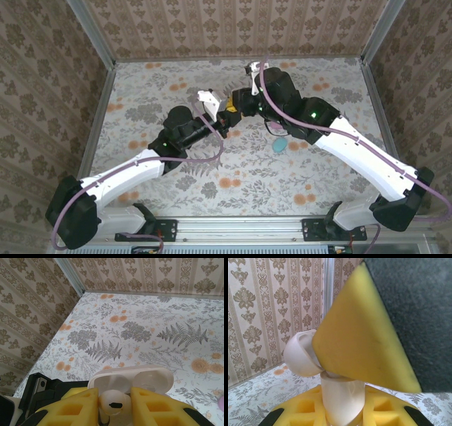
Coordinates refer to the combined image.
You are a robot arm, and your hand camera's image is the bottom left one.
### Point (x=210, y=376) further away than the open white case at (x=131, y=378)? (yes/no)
yes

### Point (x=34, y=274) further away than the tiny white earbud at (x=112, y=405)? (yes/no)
yes

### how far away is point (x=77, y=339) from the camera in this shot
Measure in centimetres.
The depth is 62.0cm.

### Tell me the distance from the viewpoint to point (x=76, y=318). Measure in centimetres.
Looks like 69.5cm.

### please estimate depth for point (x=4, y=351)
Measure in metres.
0.579m, roughly.

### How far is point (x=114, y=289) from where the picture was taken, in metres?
Somewhere near 0.740m.

